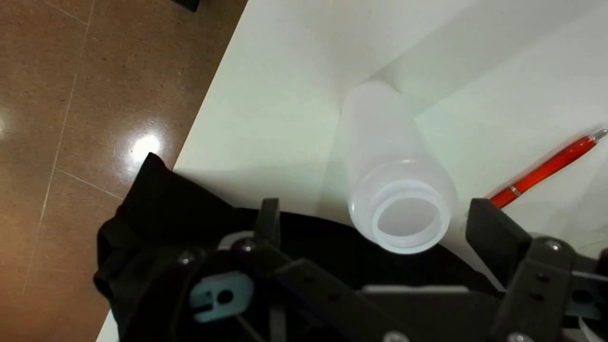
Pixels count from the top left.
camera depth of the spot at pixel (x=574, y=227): 0.36 m
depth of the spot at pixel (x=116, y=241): 0.38 m
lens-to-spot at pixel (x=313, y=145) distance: 0.34 m
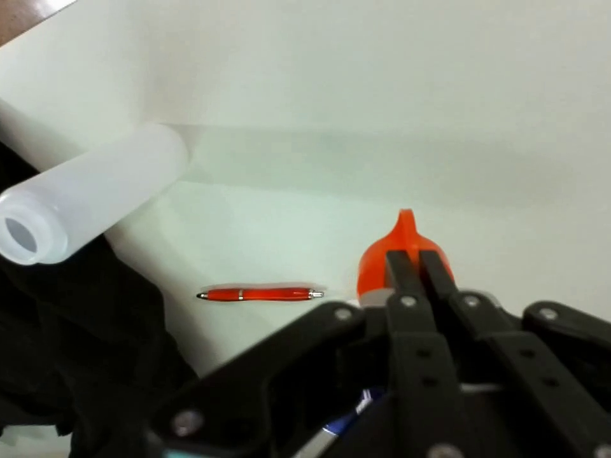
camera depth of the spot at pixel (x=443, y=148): 0.36 m
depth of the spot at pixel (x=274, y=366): 0.10 m
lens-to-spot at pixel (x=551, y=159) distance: 0.34 m
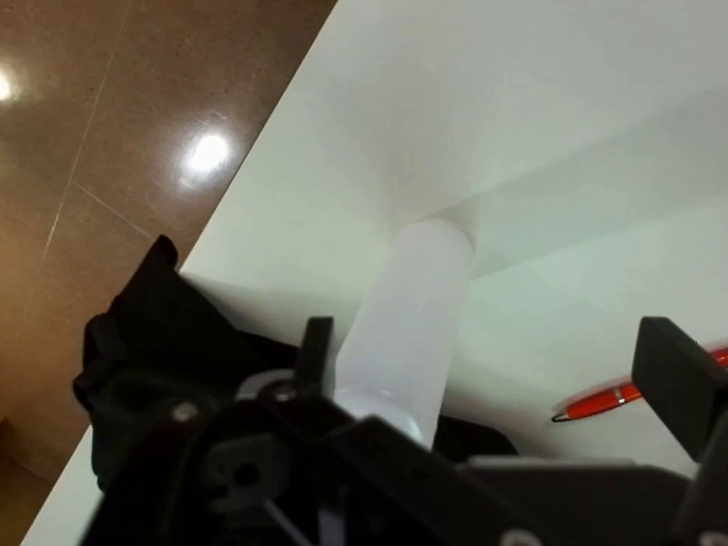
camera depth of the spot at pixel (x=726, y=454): 0.09 m
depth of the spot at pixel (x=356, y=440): 0.09 m
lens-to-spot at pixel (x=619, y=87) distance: 0.28 m
